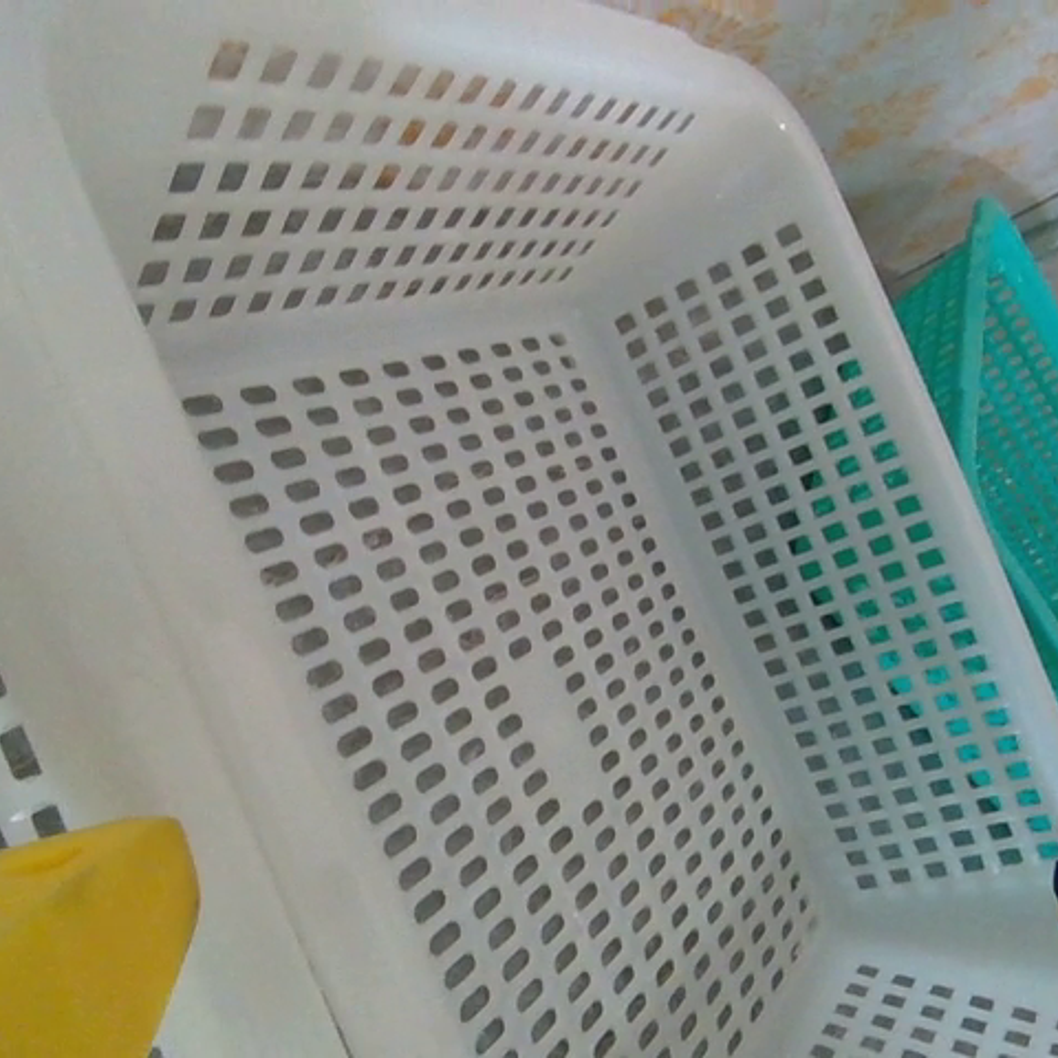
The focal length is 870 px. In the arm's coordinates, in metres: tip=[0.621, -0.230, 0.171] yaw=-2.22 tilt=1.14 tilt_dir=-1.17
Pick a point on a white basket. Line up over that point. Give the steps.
White basket: at (600, 715)
Spot straight below the gripper: (143, 902)
Error right in the image ≈ 0.130 m
Error up in the image ≈ 0.062 m
Image right, in the arm's axes = (cos(yaw), sin(yaw)) = (cos(-2.22), sin(-2.22)) = (-0.605, -0.797)
Image up, in the arm's axes = (-sin(yaw), cos(yaw)) = (0.797, -0.605)
Move = error right × image right + error up × image up = 0.130 × (-0.605, -0.797) + 0.062 × (0.797, -0.605) = (-0.029, -0.141) m
Goal = tip + move = (0.621, -0.230) + (-0.029, -0.141) = (0.592, -0.371) m
Distance to move = √((-0.029)² + (-0.141)²) = 0.144 m
Already lined up (within 0.02 m)? 0.144 ≥ 0.02, so no
